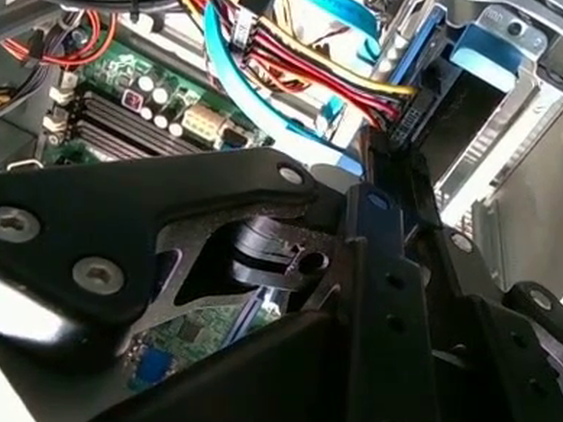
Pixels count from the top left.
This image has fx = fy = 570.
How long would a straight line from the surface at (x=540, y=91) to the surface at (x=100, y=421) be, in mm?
125mm
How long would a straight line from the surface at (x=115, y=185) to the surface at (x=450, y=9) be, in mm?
93mm
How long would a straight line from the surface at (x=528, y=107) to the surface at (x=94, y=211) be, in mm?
110mm
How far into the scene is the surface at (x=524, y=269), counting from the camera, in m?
0.239m
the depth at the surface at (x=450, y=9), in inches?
5.4in
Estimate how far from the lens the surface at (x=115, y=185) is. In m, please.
0.092m
